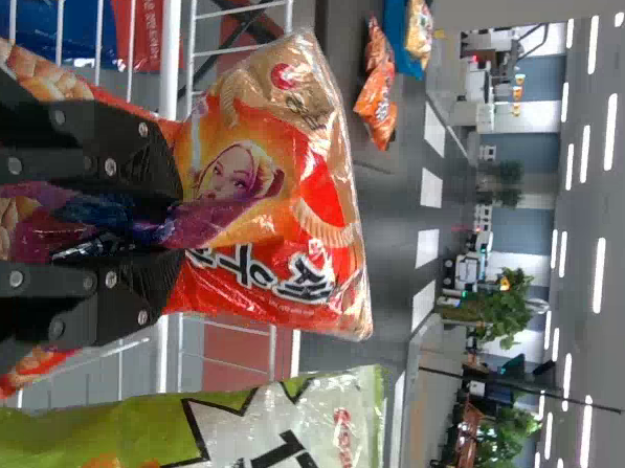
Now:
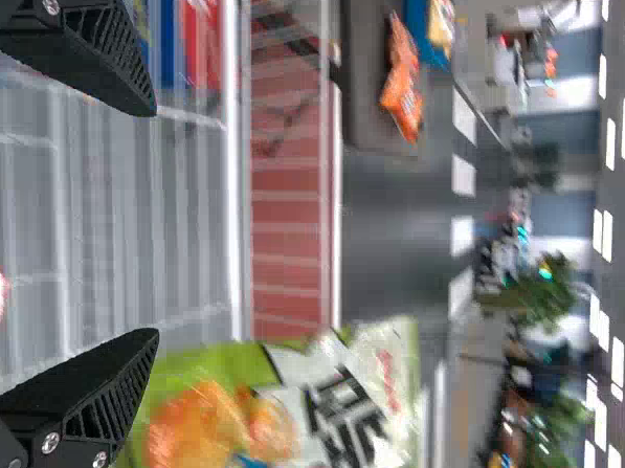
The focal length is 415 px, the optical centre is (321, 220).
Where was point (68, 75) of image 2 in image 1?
moved
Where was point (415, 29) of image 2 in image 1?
[393, 38]
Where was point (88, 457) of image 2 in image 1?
on the gripper
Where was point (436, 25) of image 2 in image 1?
[414, 35]
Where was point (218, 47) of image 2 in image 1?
[159, 20]
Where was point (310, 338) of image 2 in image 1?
[250, 394]
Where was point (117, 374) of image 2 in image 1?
out of view
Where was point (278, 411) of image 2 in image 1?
out of view
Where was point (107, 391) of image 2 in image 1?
out of view
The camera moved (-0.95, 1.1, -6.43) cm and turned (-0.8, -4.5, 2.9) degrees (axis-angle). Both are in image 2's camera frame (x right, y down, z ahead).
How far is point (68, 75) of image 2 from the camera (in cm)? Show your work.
Match in image 1: it moved, so can't triangulate
Depth ~ 12.5 cm
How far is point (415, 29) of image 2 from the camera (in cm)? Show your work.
Match in image 1: (393, 38)
Lens distortion: small
Corrected for the turn = (393, 38) rotated by (0.8, 4.5, -2.9) degrees = (418, 24)
Disparity in y = 24 - 29 = -5 px, too small to triangulate
Depth ~ 136.1 cm
